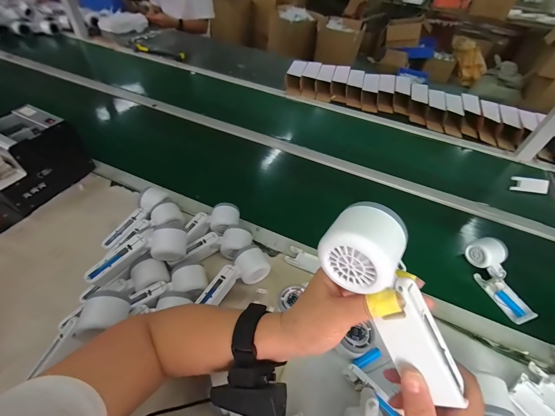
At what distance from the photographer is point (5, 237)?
50.4 cm

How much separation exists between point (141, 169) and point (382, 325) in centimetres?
101.3

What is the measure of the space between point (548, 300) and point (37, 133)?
1.19m

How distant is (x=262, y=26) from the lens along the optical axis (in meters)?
2.29

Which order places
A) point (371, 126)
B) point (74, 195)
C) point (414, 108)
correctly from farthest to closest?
point (371, 126)
point (414, 108)
point (74, 195)

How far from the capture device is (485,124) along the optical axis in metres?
0.90

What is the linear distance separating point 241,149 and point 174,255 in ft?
3.02

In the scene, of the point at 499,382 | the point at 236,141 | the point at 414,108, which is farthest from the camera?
the point at 236,141

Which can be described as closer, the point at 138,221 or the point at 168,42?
the point at 138,221

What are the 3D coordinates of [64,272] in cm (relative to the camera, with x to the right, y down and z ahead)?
(-40.1, 12.2, 49.1)

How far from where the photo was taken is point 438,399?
0.21 m

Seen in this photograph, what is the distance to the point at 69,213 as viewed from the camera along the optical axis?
1.863 ft

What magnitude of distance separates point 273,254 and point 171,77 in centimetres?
176.9

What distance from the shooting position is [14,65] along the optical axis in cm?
88.3

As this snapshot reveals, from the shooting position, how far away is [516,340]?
46.0cm

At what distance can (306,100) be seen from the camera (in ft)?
3.37

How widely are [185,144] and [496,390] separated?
1073 mm

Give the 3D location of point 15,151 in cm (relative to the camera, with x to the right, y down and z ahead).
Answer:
(-48.1, -10.3, 48.0)

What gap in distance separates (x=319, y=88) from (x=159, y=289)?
911 millimetres

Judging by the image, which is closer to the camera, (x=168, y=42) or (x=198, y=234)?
(x=198, y=234)

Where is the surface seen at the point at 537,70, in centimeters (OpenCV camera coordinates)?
(194.1, -103.0, 195.2)

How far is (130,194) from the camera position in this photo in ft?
2.00

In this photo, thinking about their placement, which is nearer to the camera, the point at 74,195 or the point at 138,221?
the point at 138,221
